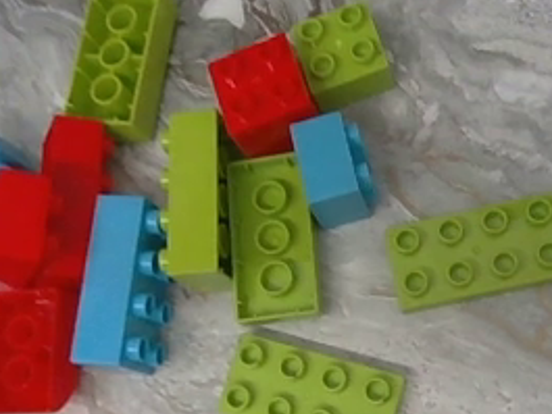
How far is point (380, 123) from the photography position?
325mm

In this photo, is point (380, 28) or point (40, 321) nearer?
point (40, 321)

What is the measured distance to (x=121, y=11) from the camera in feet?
1.149

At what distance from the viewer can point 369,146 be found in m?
0.323

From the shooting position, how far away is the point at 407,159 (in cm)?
31.8

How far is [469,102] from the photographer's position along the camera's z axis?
31.8 cm

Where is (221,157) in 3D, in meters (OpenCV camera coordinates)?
(-0.020, -0.018, 0.311)

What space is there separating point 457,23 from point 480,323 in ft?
0.403

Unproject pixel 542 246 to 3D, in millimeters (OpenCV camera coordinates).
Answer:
(94, 14, 281)

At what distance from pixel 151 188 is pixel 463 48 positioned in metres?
0.139

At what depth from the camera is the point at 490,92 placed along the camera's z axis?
0.317 metres

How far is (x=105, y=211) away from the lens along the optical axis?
1.011ft

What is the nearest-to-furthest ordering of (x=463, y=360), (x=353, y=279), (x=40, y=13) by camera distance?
(x=463, y=360), (x=353, y=279), (x=40, y=13)

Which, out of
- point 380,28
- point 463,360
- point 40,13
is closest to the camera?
point 463,360

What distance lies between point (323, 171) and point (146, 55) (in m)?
0.097

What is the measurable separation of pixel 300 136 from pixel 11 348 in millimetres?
136

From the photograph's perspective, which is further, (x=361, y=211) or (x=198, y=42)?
(x=198, y=42)

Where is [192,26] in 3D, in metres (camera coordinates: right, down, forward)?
(-0.036, -0.078, 0.363)

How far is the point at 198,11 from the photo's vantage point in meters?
0.364

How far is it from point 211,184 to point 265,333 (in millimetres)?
61

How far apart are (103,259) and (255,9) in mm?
130

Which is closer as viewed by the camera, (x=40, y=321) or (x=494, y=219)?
(x=494, y=219)

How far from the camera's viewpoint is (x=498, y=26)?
32.5 cm
